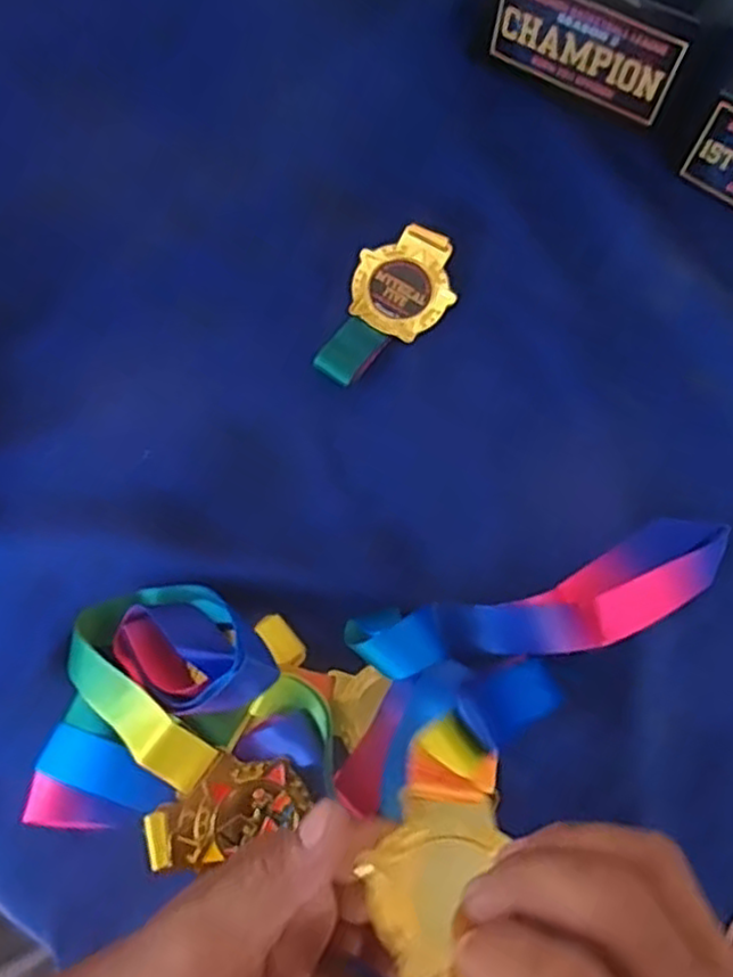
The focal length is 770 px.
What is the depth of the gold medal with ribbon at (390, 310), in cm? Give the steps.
Edges: (314, 359), (447, 266)
Actual size ≈ 9.8 cm
Size in pixels = √((447 − 314)² + (359 − 266)²) = 162 px
Distance = focal length × actual size / size in pixels = 770 × 9.8 / 162 = 46.6 cm
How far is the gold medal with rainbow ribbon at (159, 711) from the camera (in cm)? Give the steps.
Edges: (33, 771), (332, 771)
Actual size ≈ 15.1 cm
Size in pixels = 332 − 33 = 299 px
Distance = focal length × actual size / size in pixels = 770 × 15.1 / 299 = 38.9 cm
